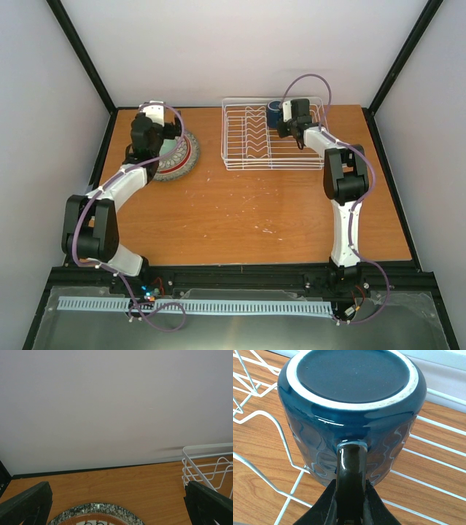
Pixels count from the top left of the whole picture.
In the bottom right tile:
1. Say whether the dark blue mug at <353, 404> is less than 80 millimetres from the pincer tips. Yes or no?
yes
